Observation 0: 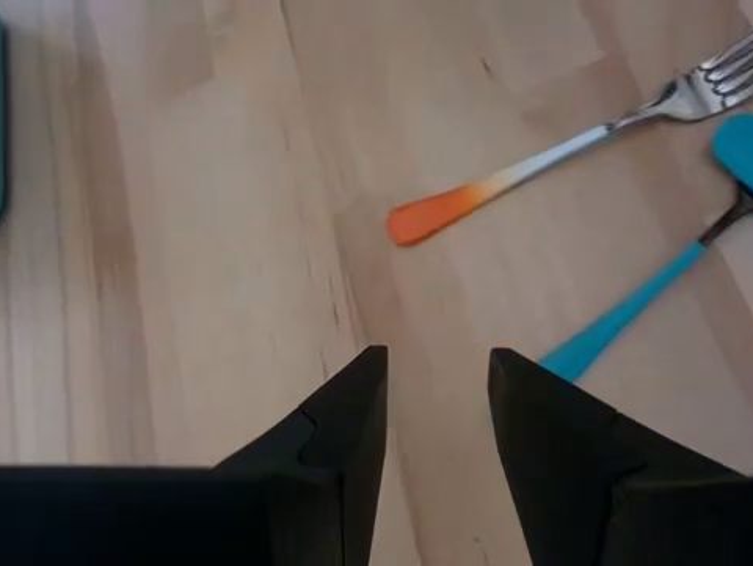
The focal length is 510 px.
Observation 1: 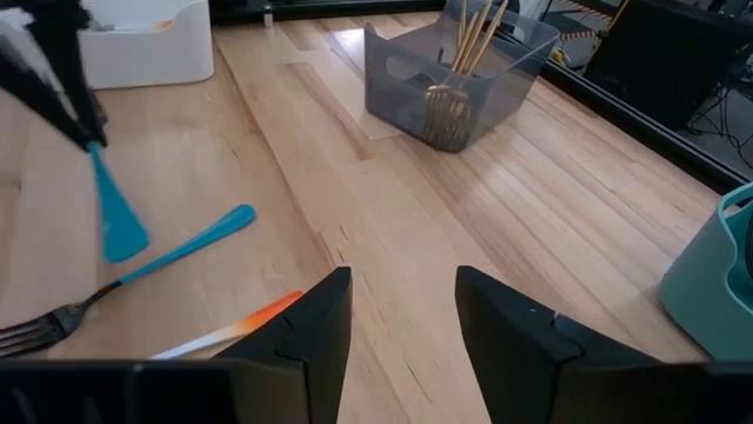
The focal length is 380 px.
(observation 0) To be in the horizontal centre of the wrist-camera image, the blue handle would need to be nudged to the left.
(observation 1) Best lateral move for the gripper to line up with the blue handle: left.
